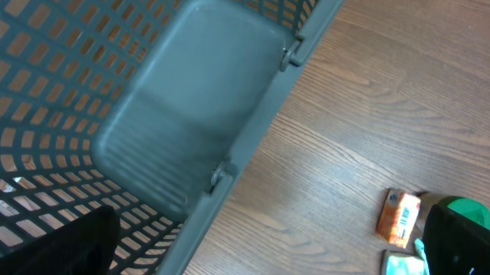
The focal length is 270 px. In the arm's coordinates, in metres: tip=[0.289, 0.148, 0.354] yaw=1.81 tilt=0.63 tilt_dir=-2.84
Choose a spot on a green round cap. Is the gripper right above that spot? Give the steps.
Green round cap: at (466, 206)
Going straight down, the gripper lands at: (272, 184)
Gap right in the image ~ 0.251 m
Gap up in the image ~ -0.024 m
Image right, in the arm's axes = (cos(yaw), sin(yaw)) = (cos(1.81), sin(1.81)) = (-0.237, 0.972)
Image up, in the arm's axes = (-sin(yaw), cos(yaw)) = (-0.972, -0.237)
Move = gap right * image right + gap up * image up = 0.251 * (-0.237, 0.972) + (-0.024) * (-0.972, -0.237) = (-0.036, 0.250) m
Target = tip + move = (0.289, 0.148) + (-0.036, 0.250) = (0.253, 0.398) m
Length of the move = sqrt((-0.036)**2 + 0.250**2) = 0.253 m
Lined up (within 0.02 m)? 0.253 >= 0.02, so no
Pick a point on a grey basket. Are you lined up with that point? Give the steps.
Grey basket: at (150, 62)
Going straight down, the gripper lands at: (272, 184)
Gap right in the image ~ -0.211 m
Gap up in the image ~ 0.202 m
Image right, in the arm's axes = (cos(yaw), sin(yaw)) = (cos(1.81), sin(1.81)) = (-0.237, 0.972)
Image up, in the arm's axes = (-sin(yaw), cos(yaw)) = (-0.972, -0.237)
Move = gap right * image right + gap up * image up = -0.211 * (-0.237, 0.972) + 0.202 * (-0.972, -0.237) = (-0.146, -0.253) m
Target = tip + move = (0.289, 0.148) + (-0.146, -0.253) = (0.143, -0.105) m
Length of the move = sqrt((-0.146)**2 + (-0.253)**2) = 0.292 m
Lined up (within 0.02 m)? 0.292 >= 0.02, so no
